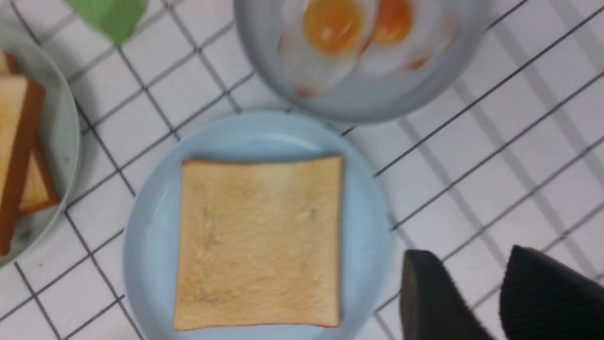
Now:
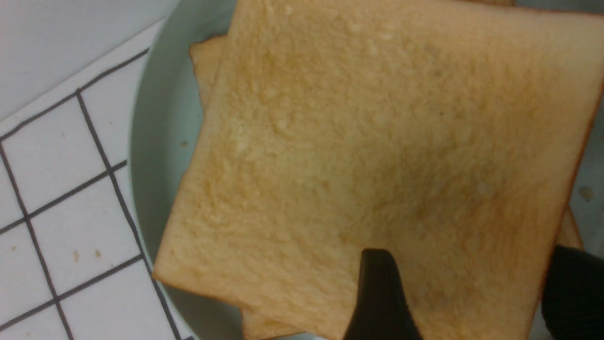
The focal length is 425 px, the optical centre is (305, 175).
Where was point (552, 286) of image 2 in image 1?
on the gripper
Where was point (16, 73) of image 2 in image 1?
out of view
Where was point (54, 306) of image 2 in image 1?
out of view
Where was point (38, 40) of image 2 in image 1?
out of view
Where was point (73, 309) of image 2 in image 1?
out of view
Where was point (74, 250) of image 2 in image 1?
out of view
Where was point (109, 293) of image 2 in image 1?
out of view
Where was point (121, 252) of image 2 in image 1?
out of view
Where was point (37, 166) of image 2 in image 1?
out of view
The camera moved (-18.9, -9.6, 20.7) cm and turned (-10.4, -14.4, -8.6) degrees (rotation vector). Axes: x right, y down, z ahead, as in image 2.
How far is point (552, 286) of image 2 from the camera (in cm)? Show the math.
In image 1: it moves with the camera, so can't triangulate
Depth by eye ~ 10.8 cm
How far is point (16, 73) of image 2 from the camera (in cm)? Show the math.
In image 1: out of view, so can't triangulate
Depth by eye ~ 20.5 cm
